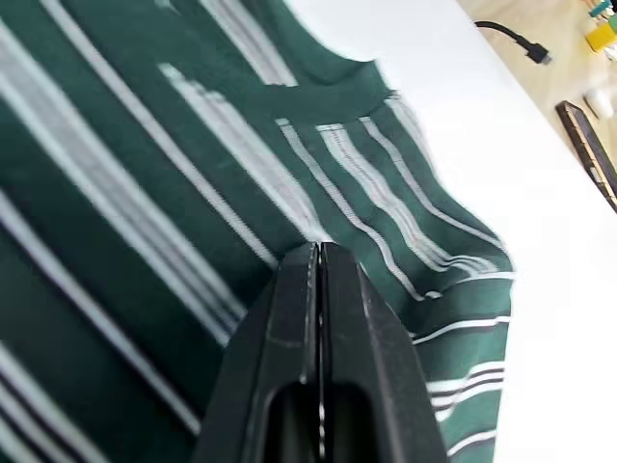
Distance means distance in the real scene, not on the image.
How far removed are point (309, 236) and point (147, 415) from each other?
70 millimetres

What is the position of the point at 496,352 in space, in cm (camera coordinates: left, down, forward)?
(-7.7, 4.5, 12.3)

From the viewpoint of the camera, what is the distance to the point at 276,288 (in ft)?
0.230

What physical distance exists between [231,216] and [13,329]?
0.060 m

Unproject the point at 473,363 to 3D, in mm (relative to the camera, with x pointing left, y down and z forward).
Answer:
(-58, 42, 105)

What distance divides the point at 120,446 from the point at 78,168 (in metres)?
0.073

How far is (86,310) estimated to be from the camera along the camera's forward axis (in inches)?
2.94

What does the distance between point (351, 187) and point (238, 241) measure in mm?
58

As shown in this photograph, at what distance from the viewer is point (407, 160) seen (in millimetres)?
146

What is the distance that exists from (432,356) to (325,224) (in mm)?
61

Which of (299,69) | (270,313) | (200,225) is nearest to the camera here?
(270,313)

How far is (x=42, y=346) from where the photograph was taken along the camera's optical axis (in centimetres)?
7.2

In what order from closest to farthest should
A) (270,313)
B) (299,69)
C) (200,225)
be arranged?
(270,313), (200,225), (299,69)

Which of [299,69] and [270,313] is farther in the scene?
[299,69]

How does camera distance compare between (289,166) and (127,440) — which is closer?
(127,440)

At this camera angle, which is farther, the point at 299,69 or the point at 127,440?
the point at 299,69

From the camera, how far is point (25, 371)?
7.0 centimetres

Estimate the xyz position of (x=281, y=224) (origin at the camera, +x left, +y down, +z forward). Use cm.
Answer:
(1.1, -0.7, 10.1)

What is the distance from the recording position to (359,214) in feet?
0.408

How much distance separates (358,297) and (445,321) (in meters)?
0.060

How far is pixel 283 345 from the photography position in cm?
5.7

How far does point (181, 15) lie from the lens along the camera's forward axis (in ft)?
0.343

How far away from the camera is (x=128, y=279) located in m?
0.077
